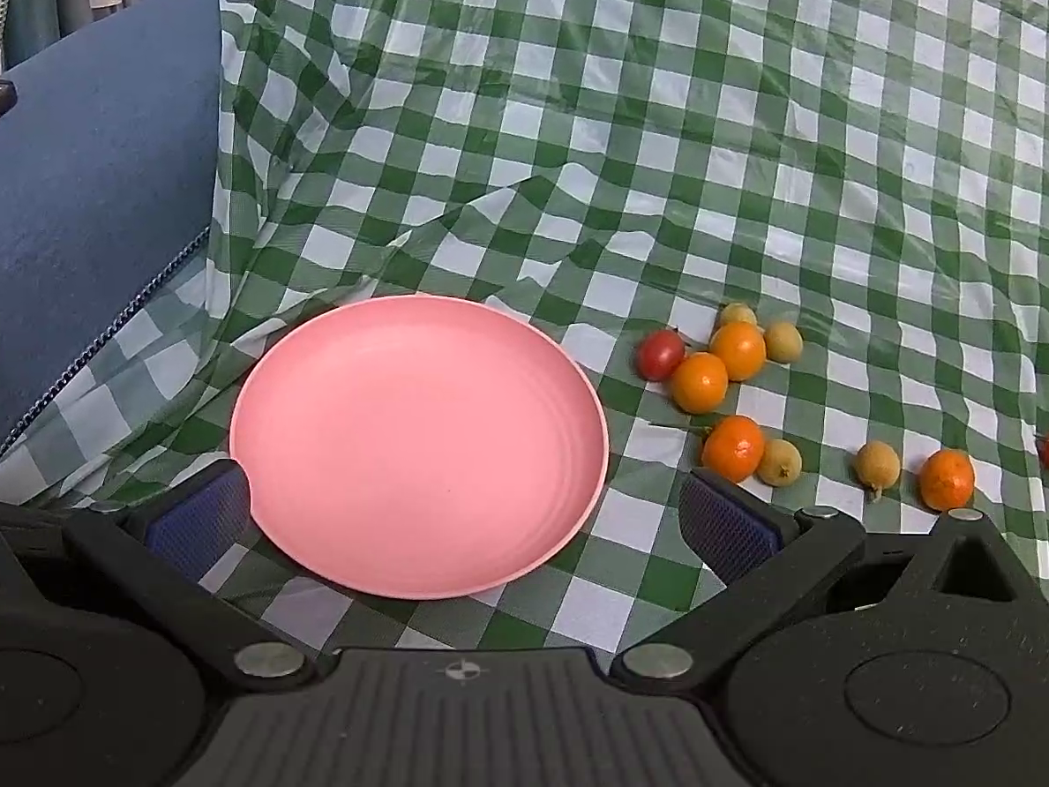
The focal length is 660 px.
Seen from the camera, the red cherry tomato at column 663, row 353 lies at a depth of 40.1 centimeters.
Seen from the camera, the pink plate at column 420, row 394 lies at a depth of 38.0 centimeters.
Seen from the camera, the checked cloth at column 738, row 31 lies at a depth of 51.1 centimeters.
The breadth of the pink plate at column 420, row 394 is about 19.7 centimeters.
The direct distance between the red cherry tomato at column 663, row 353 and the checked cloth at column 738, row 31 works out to 31.8 centimeters.
